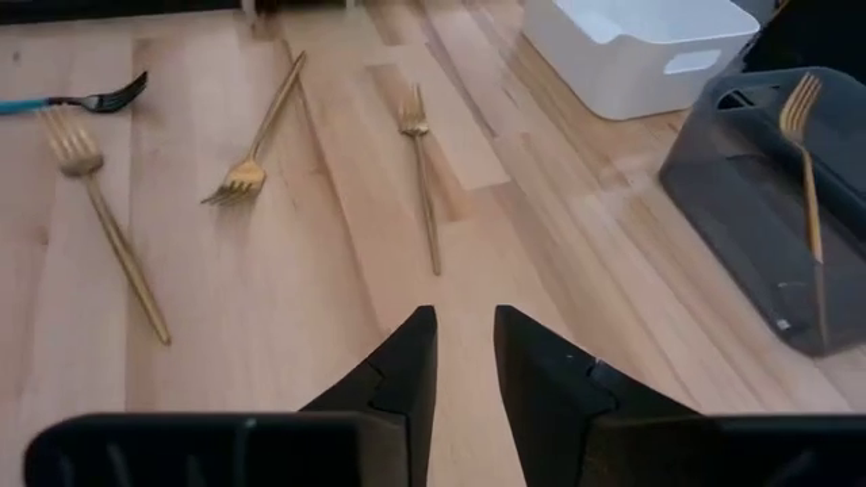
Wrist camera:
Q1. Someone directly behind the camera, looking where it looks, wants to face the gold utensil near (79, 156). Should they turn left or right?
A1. left

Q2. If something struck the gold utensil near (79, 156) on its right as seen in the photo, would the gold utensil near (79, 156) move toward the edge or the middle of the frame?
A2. the edge

